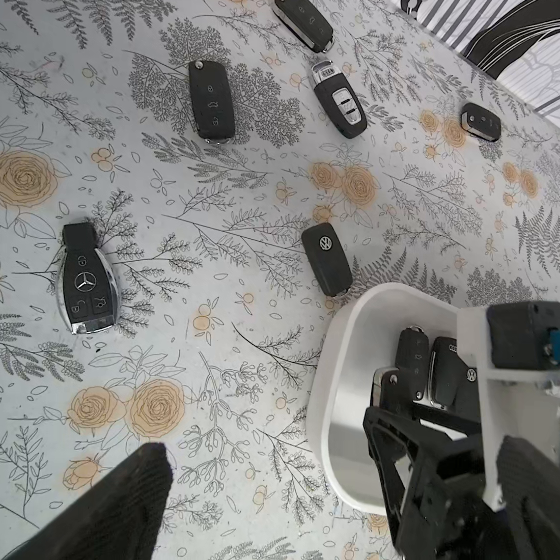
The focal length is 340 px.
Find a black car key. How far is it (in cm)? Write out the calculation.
Pixel: (212, 102)
Endpoints: (191, 104), (231, 98)
Span in the image = √((231 − 191)² + (104 − 98)²) = 40 px
Physical span ≈ 3.4 cm
Distance = focal length × physical span ÷ span in the image = 340 × 3.4 ÷ 40 = 28.9 cm
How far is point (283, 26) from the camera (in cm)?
36.0
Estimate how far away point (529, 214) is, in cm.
49.1
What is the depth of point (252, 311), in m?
0.302
